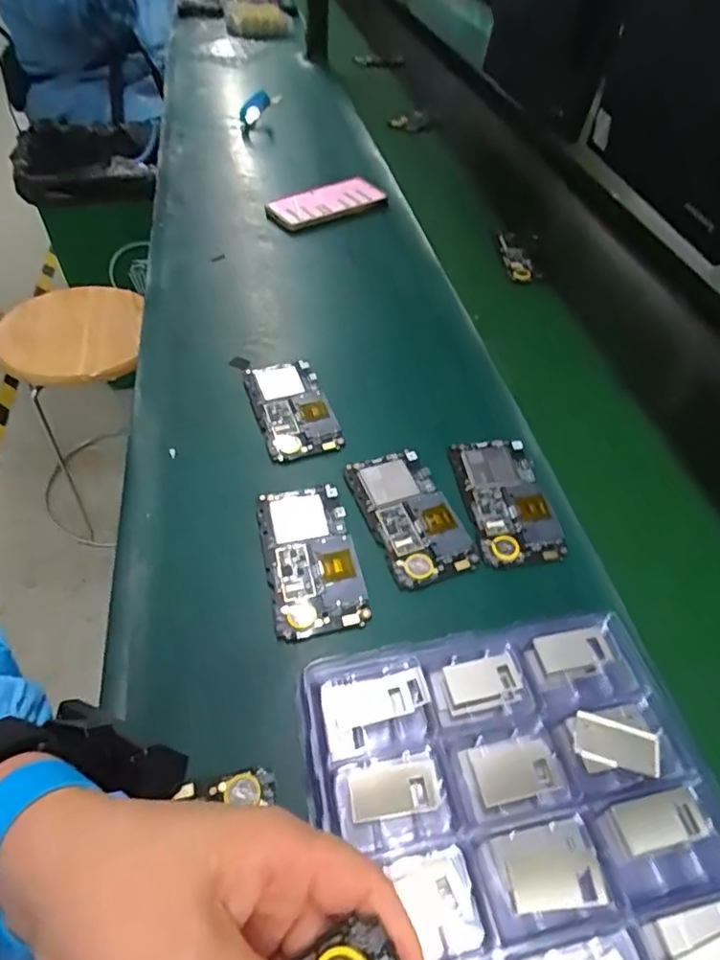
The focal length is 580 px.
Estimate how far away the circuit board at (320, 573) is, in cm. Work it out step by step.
Endpoints: (300, 490), (324, 634)
Real size ≈ 10.9 cm
Size in pixels = √((324 − 300)² + (634 − 490)²) = 146 px
Distance from the camera = focal length × real size / size in pixels = 580 × 10.9 / 146 = 43.3 cm
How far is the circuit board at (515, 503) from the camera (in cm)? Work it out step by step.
Endpoints: (484, 441), (526, 562)
Real size ≈ 10.4 cm
Size in pixels = √((526 − 484)² + (562 − 441)²) = 128 px
Distance from the camera = focal length × real size / size in pixels = 580 × 10.4 / 128 = 47.1 cm
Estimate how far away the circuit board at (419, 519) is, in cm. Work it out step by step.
Endpoints: (381, 456), (442, 578)
Real size ≈ 10.8 cm
Size in pixels = √((442 − 381)² + (578 − 456)²) = 136 px
Distance from the camera = focal length × real size / size in pixels = 580 × 10.8 / 136 = 46.1 cm
